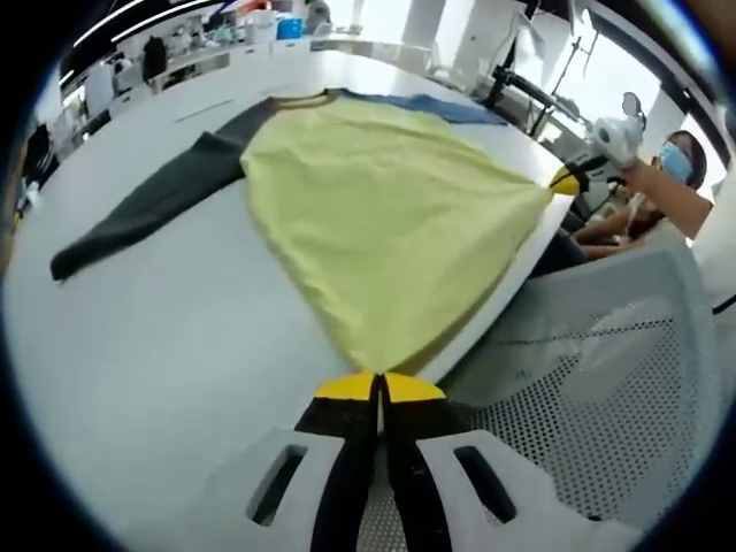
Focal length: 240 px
Need the camera-distance difference: the point at [347, 255] minus the point at [308, 419]. Report lengths in centimeters.
10.9 centimeters
Need the camera-distance difference: the point at [298, 122] minus the point at [392, 306]. Report lengths in centimeters.
11.9 centimeters
Need the camera-distance difference: the point at [271, 147] minus the point at [274, 442]. Report lengths in centimeters.
18.0 centimeters
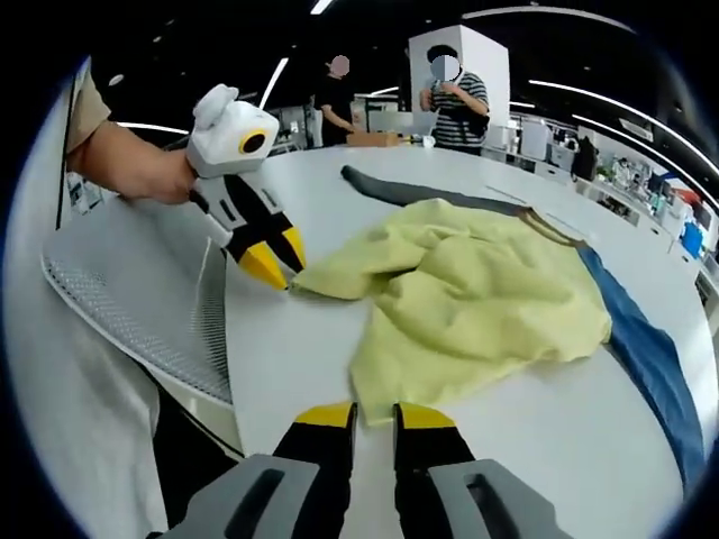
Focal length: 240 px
Need the camera-distance difference: the point at [531, 124] minus the point at [562, 192]. Report lengths in centimeters.
92.0 centimeters
Need the camera-distance difference: the point at [424, 331] minus the point at [367, 386]. Report lengths in centimeters.
2.3 centimeters
